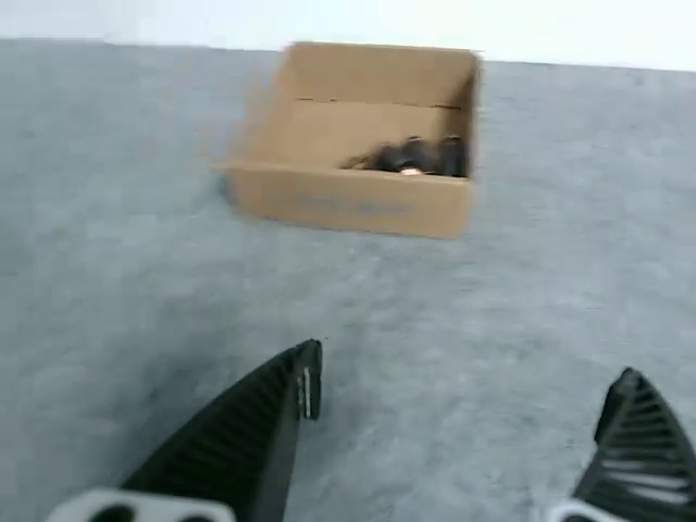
I need to know which of point (483,290) and point (220,200) is farther from the camera. Point (220,200).
Please report the distance between the lens and point (81,219). Give it in cm. 34.4cm.
From the viewpoint of this shot, is point (621,336) under 40cm away? Yes.
Estimate the distance that separates point (483,290) and point (96,302). Give it in cm. 23.3cm.
is point (96,302) nearer to camera compared to point (285,154) Yes.
How far into the scene is point (357,449), counting from the camera? Give it in cm. 23.8cm.
